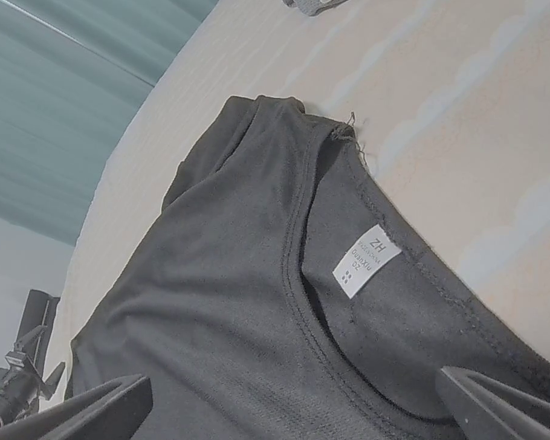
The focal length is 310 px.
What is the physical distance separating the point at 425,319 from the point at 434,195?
56 millimetres

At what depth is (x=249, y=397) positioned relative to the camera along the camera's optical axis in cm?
16.1

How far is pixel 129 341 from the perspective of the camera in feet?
1.039

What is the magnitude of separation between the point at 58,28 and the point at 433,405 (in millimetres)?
1872

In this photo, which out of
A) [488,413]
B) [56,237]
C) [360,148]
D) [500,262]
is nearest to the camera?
[488,413]

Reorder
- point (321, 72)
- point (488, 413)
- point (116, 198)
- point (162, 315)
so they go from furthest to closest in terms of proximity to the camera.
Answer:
point (116, 198)
point (162, 315)
point (321, 72)
point (488, 413)

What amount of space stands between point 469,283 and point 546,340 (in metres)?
0.036

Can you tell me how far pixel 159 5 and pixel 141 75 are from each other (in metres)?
0.379

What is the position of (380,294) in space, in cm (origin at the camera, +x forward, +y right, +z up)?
(12.8, 4.5, -3.2)

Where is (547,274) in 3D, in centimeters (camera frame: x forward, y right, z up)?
(8.6, 9.4, -1.9)

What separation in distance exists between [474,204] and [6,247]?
2.879 meters

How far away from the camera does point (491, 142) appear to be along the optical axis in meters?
0.118

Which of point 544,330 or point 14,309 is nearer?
point 544,330

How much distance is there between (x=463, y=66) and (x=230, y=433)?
242 millimetres

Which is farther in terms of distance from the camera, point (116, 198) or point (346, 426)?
point (116, 198)

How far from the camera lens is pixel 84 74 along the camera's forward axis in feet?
4.649

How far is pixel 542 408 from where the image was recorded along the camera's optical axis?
0.053 m

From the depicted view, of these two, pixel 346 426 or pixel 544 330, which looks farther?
pixel 346 426

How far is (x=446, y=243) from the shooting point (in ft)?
0.394

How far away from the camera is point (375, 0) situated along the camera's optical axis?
22.8cm

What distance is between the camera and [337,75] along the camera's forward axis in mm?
225

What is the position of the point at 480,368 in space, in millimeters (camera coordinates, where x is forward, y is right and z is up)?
(89, 71, -51)

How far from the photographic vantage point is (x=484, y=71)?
131 millimetres
